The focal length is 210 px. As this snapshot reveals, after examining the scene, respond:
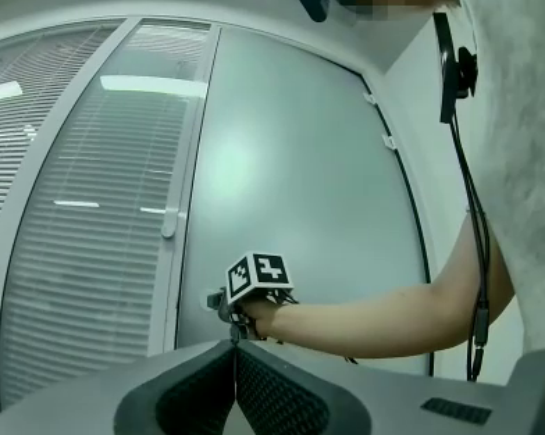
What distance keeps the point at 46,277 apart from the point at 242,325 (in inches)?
18.38

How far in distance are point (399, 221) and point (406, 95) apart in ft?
3.06

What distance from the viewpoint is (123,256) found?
38.5cm

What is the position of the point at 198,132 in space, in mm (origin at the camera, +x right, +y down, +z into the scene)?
(-205, -248, 560)

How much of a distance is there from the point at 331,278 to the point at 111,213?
586 mm

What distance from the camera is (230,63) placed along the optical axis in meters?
0.76

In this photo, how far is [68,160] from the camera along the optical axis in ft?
1.33

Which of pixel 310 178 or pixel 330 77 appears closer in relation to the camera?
pixel 310 178

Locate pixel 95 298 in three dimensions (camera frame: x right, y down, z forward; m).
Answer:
(-0.378, 0.170, 0.331)

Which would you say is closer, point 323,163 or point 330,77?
point 323,163

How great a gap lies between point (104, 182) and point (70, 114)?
32.2cm

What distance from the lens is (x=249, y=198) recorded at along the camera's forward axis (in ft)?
1.81

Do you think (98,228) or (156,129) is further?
(156,129)

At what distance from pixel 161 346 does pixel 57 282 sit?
288 millimetres

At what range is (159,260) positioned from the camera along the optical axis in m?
0.41

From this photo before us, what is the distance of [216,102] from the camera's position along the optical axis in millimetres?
644

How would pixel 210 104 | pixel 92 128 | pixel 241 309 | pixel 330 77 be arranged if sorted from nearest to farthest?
pixel 241 309
pixel 92 128
pixel 210 104
pixel 330 77

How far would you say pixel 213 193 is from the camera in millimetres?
520

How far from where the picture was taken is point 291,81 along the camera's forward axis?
32.96 inches

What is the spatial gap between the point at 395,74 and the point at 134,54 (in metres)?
1.51

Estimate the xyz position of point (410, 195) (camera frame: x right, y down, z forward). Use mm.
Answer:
(579, -101, 831)

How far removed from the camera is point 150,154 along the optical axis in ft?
1.62

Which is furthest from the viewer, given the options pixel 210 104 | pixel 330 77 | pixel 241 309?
pixel 330 77
